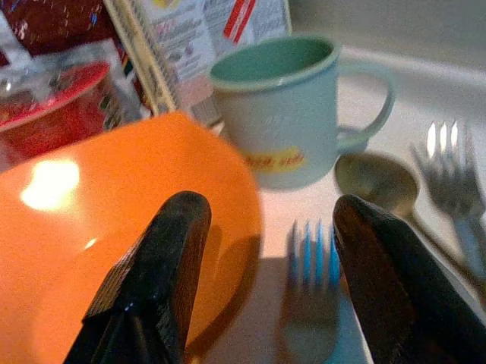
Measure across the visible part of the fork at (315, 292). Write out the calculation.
True size ≈ 2.5 cm
Edges: (285, 291), (338, 293)
Apparent size = √((338 - 285)² + (293 - 291)²) = 53 px
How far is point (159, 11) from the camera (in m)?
0.231
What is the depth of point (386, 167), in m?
0.199
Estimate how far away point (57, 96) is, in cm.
22.3
